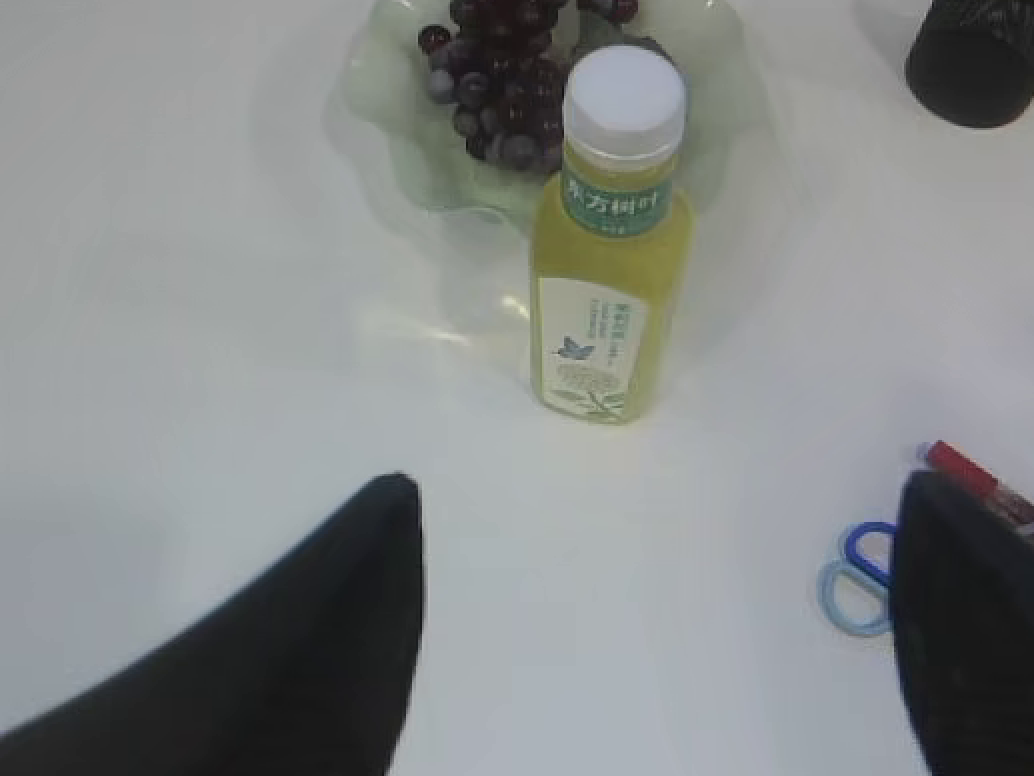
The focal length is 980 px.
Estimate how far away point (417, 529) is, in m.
0.12
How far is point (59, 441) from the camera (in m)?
0.45
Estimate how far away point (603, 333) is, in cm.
39.5
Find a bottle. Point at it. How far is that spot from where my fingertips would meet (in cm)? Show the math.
Where the fingertips would meet: pixel (660, 539), depth ≈ 12.0 cm
Bottle: pixel (611, 223), depth ≈ 34.8 cm
Forward = object depth - fingertip depth = 34.8 - 12.0 = 22.8 cm
Right of the fingertips ≈ -1.3 cm
Down from the fingertips ≈ -5.2 cm
Straight-line distance = √(forward² + right² + down²) = √(22.8² + (-1.3)² + (-5.2)²) = 23.4 cm
